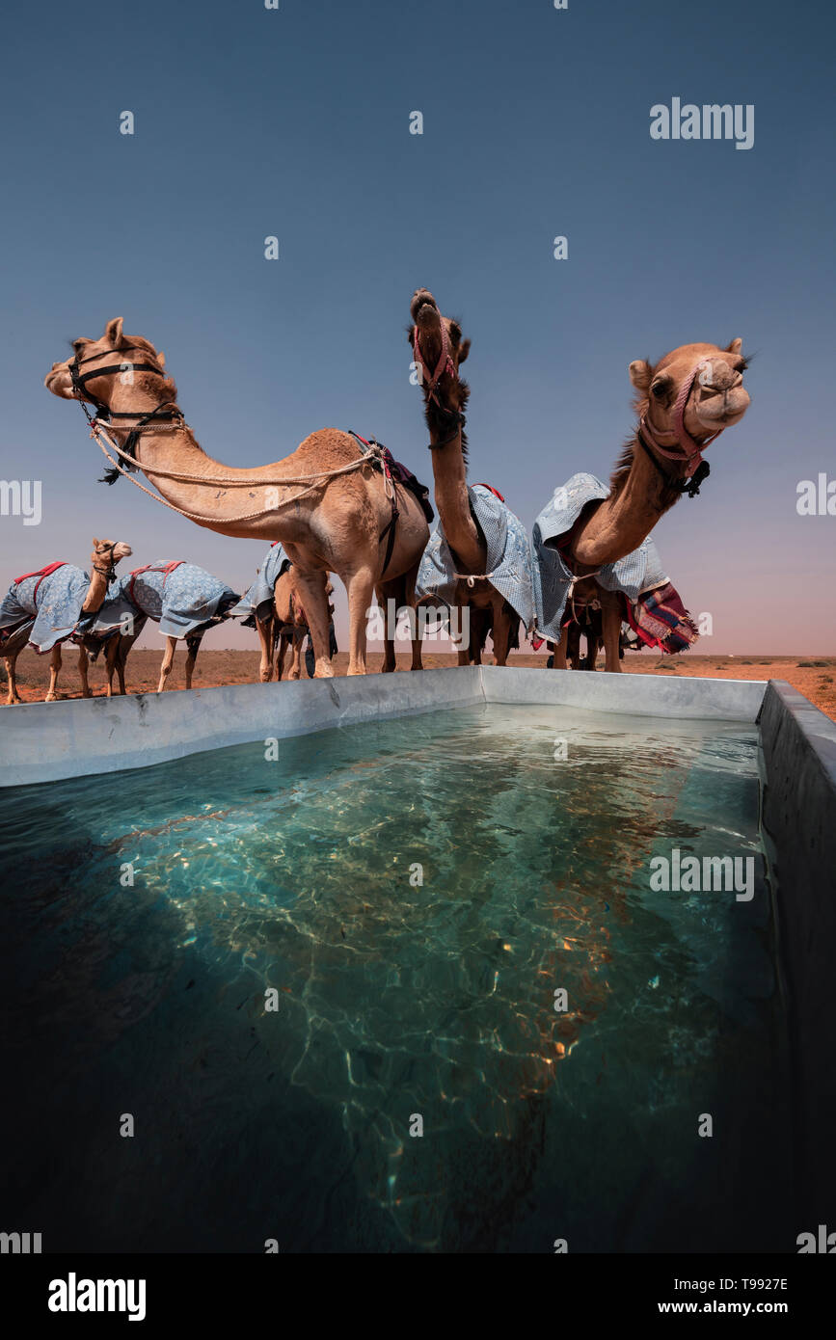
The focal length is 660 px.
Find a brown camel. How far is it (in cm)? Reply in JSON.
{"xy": [258, 497], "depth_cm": 266.7}
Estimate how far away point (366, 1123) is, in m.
0.898
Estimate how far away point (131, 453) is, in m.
2.713
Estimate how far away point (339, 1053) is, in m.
0.956
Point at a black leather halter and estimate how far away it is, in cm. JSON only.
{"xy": [106, 411], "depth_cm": 273.4}
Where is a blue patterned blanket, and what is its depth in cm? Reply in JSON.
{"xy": [556, 569], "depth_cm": 347.0}
